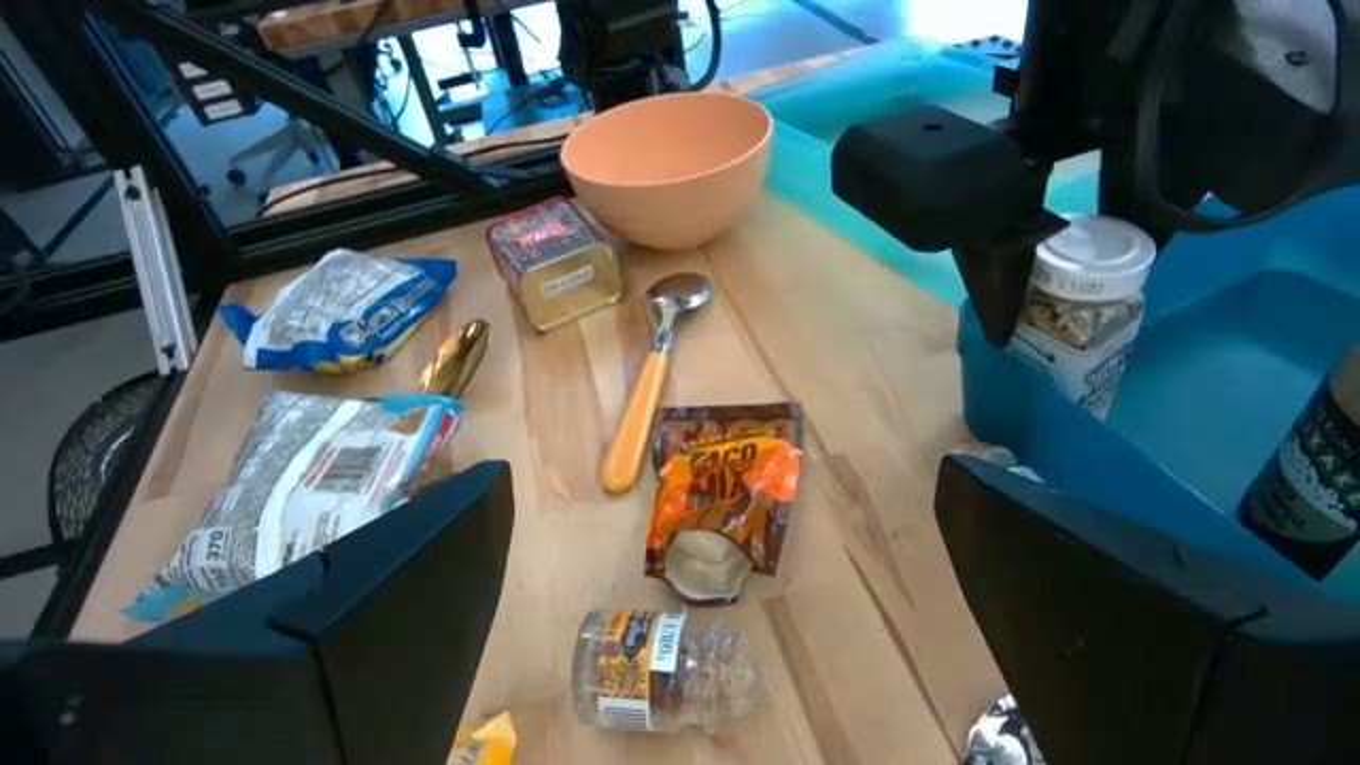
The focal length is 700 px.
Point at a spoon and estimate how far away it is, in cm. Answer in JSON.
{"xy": [676, 296], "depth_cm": 45.1}
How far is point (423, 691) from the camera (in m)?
0.08
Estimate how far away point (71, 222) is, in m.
2.90
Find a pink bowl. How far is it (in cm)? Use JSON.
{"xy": [668, 156], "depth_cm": 55.1}
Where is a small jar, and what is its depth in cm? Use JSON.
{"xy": [664, 670], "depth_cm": 23.6}
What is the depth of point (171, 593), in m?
0.29
